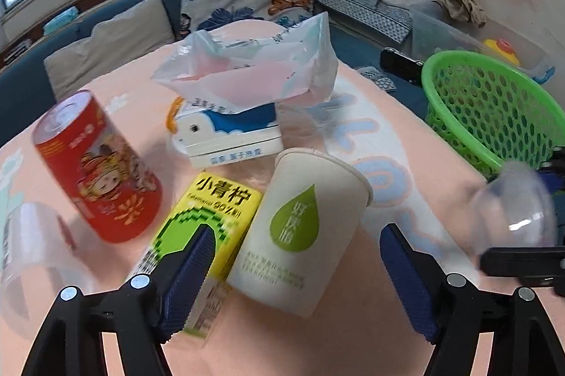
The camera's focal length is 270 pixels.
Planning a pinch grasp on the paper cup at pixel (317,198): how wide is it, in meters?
0.052 meters

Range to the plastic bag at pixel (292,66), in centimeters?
15.5 centimeters

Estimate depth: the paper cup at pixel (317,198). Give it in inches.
5.4 inches

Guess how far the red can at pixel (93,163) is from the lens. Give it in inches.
5.4 inches

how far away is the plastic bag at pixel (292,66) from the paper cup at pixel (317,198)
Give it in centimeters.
7.9 centimeters

